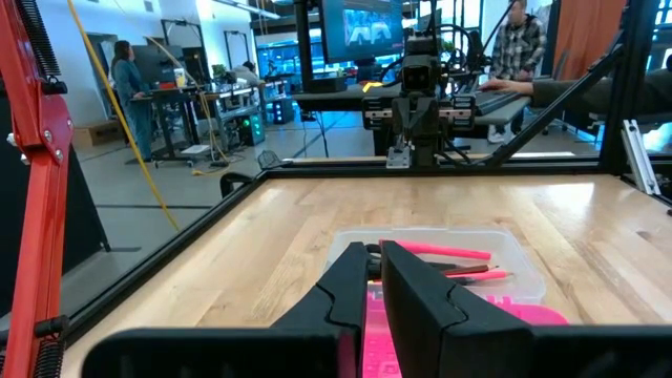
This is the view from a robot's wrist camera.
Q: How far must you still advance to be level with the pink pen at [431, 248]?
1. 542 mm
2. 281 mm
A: 2
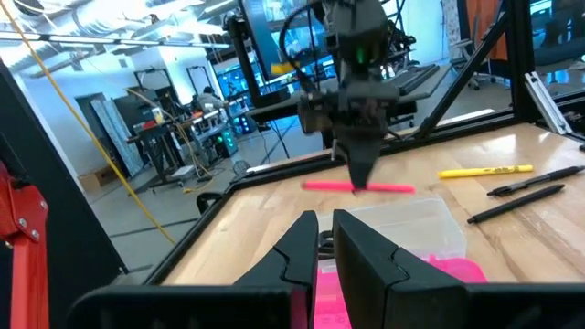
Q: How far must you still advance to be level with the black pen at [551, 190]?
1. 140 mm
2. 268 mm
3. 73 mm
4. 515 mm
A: 2
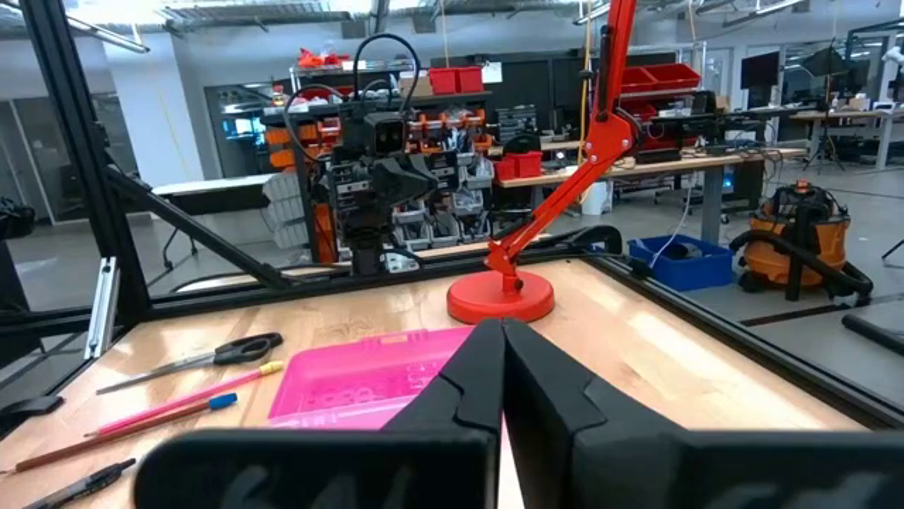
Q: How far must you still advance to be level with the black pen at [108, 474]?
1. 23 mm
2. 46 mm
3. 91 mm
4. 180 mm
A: 4
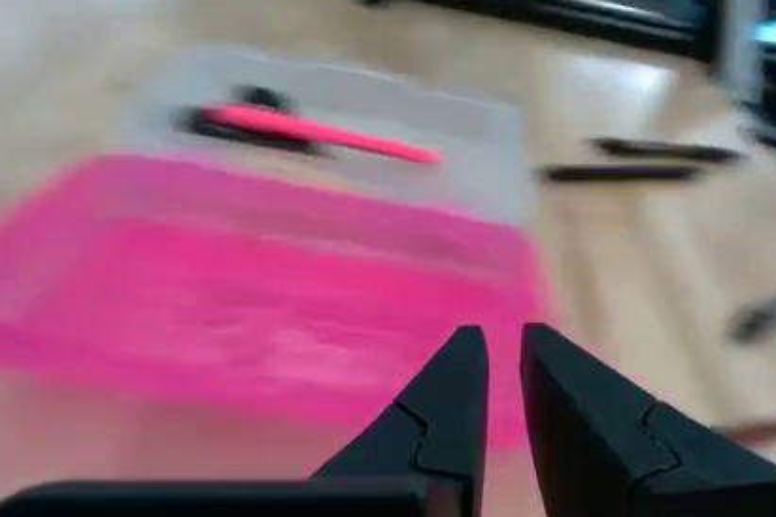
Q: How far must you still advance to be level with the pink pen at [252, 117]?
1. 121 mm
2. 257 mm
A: 2
